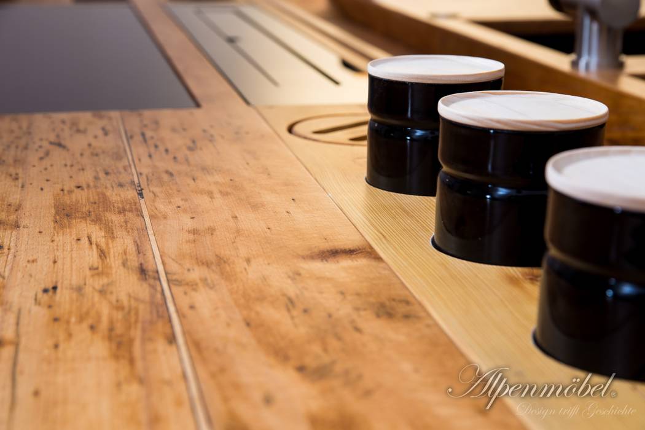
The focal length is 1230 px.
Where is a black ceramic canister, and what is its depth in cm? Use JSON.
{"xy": [504, 169], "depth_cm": 67.8}
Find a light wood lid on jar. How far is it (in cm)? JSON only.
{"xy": [523, 110], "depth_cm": 69.8}
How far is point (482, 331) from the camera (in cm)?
63.8
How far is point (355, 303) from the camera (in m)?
0.667
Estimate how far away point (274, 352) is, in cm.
61.6
